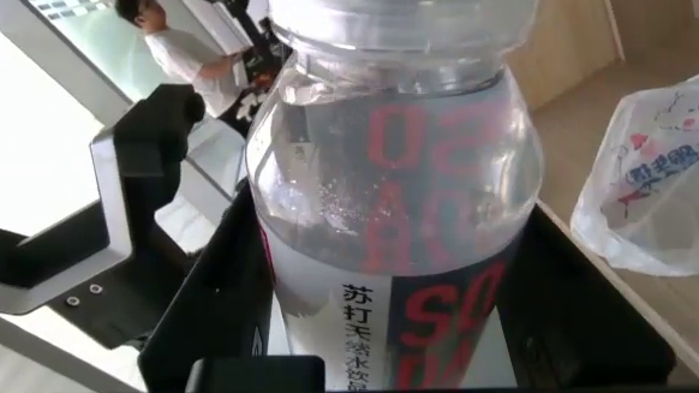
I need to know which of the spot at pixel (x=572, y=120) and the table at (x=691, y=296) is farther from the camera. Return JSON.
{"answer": "spot at pixel (x=572, y=120)"}

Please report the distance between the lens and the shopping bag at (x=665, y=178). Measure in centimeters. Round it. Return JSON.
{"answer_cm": 59}

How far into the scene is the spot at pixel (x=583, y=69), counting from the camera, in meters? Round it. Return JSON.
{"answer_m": 0.82}

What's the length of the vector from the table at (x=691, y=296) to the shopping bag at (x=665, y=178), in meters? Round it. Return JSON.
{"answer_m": 0.19}

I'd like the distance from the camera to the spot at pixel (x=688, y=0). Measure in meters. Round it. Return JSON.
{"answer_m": 0.76}

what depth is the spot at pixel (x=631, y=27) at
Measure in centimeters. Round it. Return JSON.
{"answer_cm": 78}

